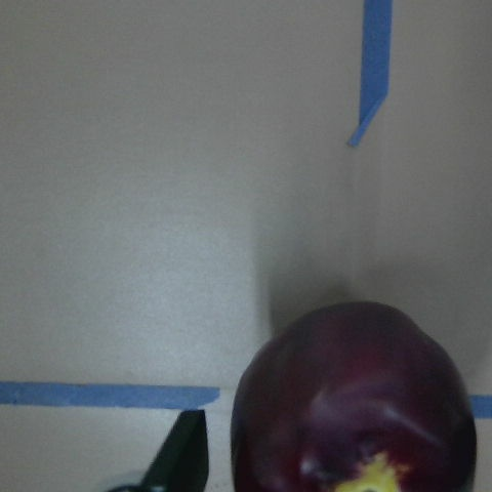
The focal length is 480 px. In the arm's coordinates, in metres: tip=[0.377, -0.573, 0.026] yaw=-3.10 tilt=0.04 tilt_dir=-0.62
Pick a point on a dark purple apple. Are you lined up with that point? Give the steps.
Dark purple apple: pixel (351, 404)
Spot straight below the gripper: (346, 387)
Gap right in the picture ≈ -0.001 m
Gap up in the picture ≈ 0.024 m, after correcting for the viewing angle (in raw pixels, the point is below the landing spot)
Picture right, in the arm's axes = (cos(yaw), sin(yaw)) = (cos(-3.10), sin(-3.10)) = (-0.999, -0.042)
Picture up, in the arm's axes = (-sin(yaw), cos(yaw)) = (0.042, -0.999)
Move = gap right · picture right + gap up · picture up = -0.001 · (-0.999, -0.042) + 0.024 · (0.042, -0.999) = (0.002, -0.024) m
New position = tip + move = (0.377, -0.573) + (0.002, -0.024) = (0.379, -0.597) m
Distance to move = √(0.002² + (-0.024)²) = 0.024 m
Lined up (within 0.02 m)? 0.024 ≥ 0.02, so no
